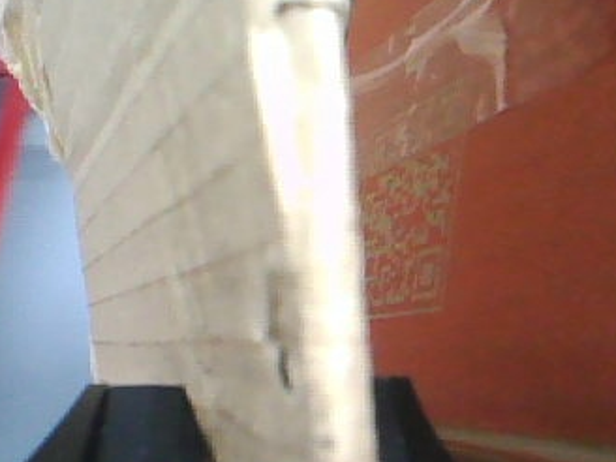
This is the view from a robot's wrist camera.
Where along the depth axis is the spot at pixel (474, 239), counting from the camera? 203 millimeters
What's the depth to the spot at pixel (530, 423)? 180 millimeters
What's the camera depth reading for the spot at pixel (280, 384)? 79 millimeters
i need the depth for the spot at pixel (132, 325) 140 millimeters
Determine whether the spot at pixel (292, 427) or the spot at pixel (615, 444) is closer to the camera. The spot at pixel (292, 427)
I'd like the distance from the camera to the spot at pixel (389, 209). 246 millimeters
